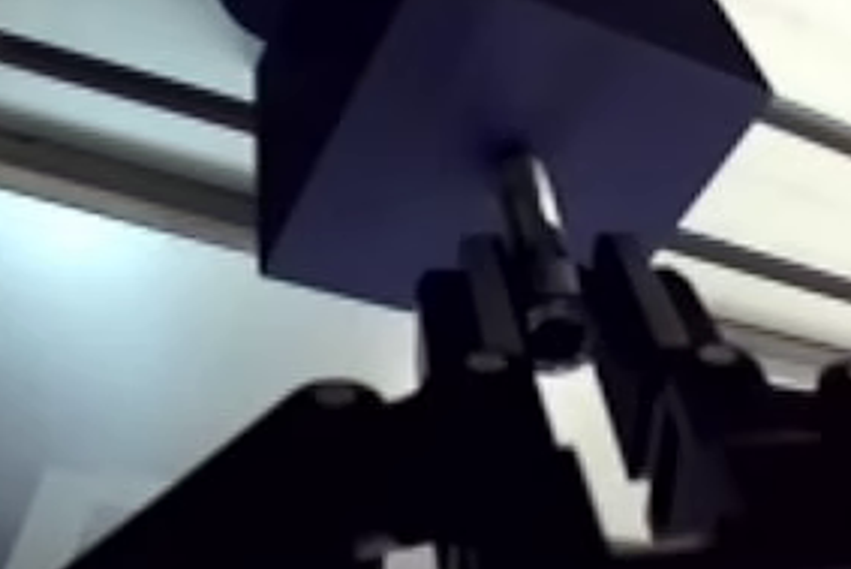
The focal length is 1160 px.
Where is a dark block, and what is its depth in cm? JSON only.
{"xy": [503, 19], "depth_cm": 19.2}
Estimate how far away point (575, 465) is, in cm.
11.1
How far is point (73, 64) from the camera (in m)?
0.276
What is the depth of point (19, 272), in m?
0.296
